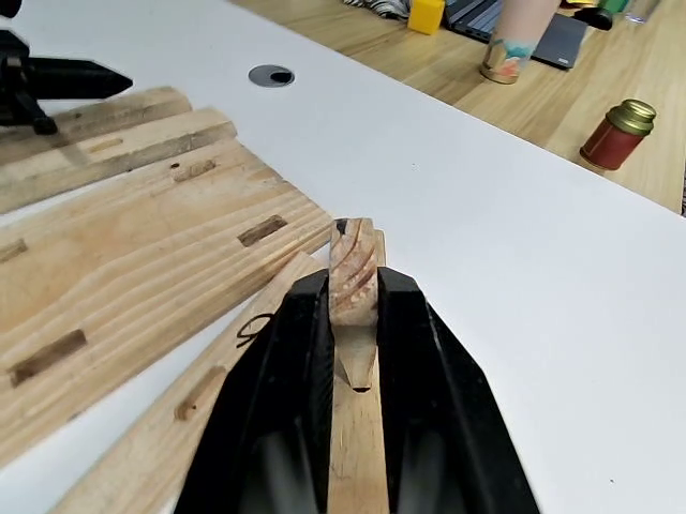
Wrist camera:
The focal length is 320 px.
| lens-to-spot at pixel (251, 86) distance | 0.43m |
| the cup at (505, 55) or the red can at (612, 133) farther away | the cup |
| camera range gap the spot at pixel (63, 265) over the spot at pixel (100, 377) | 0.04m |
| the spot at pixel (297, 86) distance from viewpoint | 0.44m |
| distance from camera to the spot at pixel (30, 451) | 0.17m |
